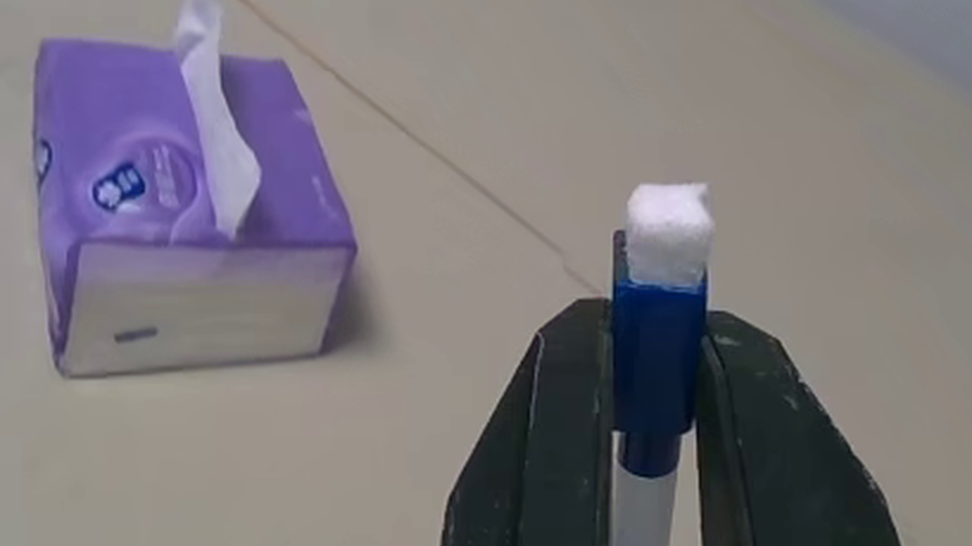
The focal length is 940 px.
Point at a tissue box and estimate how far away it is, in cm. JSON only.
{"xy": [148, 286], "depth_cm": 30.9}
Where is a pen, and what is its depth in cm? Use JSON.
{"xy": [661, 259], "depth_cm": 12.0}
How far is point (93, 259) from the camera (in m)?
0.293
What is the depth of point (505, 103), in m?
0.588
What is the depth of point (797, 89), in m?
0.808
